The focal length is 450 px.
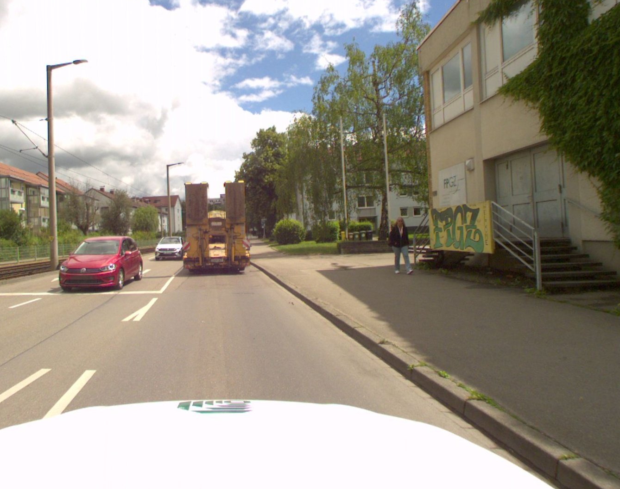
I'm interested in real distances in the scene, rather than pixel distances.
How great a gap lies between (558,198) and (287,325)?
25.2 feet

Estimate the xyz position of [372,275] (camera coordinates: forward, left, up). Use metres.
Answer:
(14.50, -1.69, -0.91)

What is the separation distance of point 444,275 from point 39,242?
3394cm

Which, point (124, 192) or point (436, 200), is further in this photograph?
point (124, 192)

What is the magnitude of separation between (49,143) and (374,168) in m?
20.2

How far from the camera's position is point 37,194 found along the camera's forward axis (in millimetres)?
50883

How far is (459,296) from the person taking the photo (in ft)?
32.1

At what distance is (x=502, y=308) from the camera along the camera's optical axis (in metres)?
8.30

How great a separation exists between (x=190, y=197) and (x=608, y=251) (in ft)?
37.9

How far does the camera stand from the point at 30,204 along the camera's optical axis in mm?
47809

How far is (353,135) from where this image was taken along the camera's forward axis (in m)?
32.8

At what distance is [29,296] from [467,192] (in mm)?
13535

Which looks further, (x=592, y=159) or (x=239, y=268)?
(x=239, y=268)

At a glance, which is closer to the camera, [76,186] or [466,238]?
[466,238]

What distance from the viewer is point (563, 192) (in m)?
11.8

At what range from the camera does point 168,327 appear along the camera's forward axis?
719cm

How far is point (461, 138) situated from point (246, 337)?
1167 cm

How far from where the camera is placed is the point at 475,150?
15.1m

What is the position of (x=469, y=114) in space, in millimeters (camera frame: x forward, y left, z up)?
(15241, -4640, 4007)

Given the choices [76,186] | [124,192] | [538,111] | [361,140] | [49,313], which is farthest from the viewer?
[124,192]

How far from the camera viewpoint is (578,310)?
7842mm

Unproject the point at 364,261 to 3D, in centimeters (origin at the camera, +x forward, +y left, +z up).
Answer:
(2096, -212, -73)

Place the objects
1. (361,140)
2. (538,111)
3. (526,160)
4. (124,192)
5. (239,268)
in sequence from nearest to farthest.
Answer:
(538,111) < (526,160) < (239,268) < (361,140) < (124,192)
